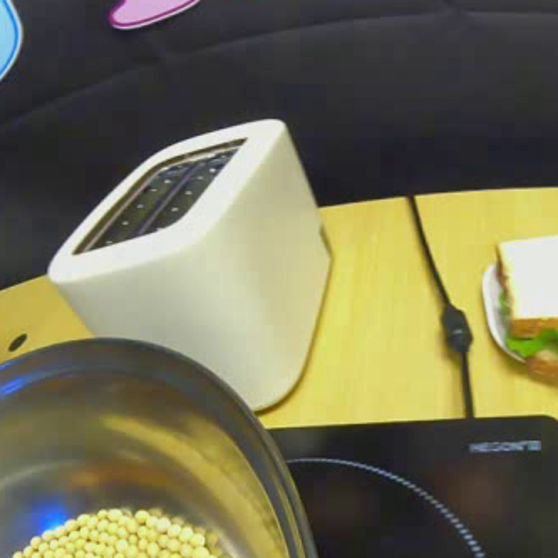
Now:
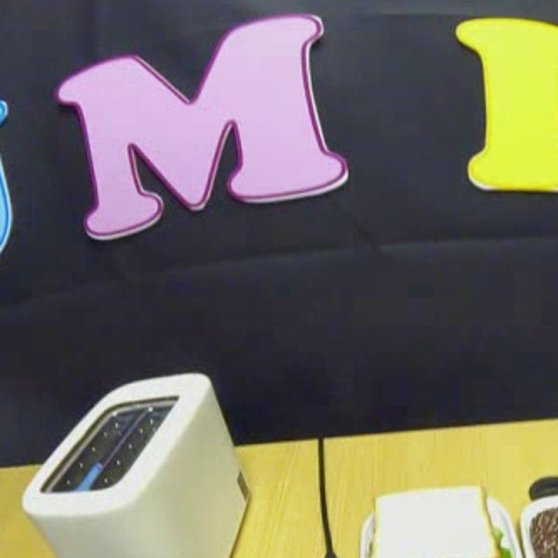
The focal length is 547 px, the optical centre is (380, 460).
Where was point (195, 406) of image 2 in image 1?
[266, 147]
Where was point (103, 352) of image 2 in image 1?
[140, 139]
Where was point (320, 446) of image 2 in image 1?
[411, 203]
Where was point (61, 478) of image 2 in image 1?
[99, 238]
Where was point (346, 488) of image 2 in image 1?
[449, 243]
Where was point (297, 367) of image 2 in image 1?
[373, 135]
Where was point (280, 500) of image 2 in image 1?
[370, 256]
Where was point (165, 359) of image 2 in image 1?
[214, 136]
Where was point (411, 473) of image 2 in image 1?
[524, 229]
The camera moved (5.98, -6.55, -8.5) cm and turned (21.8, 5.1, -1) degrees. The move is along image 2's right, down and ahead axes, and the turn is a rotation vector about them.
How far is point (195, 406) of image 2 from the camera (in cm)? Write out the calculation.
Same point in image 1: (266, 147)
Lens distortion: too large to triangulate
Depth by eye ≈ 48.3 cm
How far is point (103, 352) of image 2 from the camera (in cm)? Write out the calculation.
Same point in image 1: (140, 139)
Lens distortion: too large to triangulate
Depth by eye ≈ 73.5 cm
